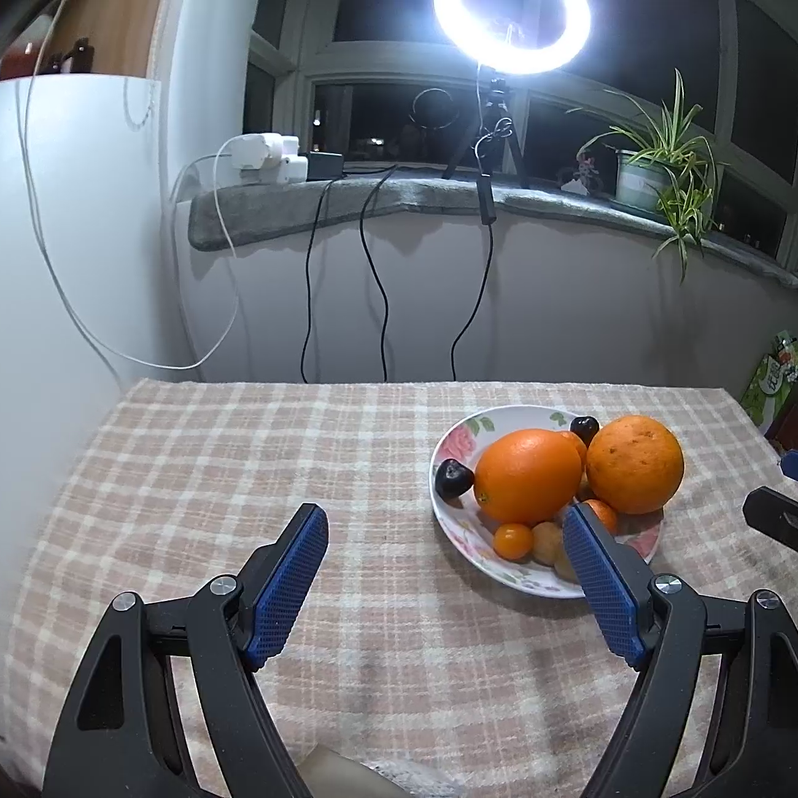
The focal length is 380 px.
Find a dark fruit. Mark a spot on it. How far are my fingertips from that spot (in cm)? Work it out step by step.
Where the fingertips would meet: pixel (445, 506), depth ≈ 13.1 cm
Dark fruit: pixel (454, 477), depth ≈ 23.6 cm
Forward = object depth - fingertip depth = 23.6 - 13.1 = 10.5 cm
Right of the fingertips ≈ 0.6 cm
Down from the fingertips ≈ 0.9 cm
Total distance = √(forward² + right² + down²) = √(10.5² + 0.6² + 0.9²) = 10.6 cm
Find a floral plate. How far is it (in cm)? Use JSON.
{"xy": [461, 519], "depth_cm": 23.6}
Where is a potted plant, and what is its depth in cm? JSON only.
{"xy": [666, 153], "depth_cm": 42.8}
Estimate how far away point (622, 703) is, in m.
0.153
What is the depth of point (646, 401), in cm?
41.2
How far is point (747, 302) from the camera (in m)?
0.573
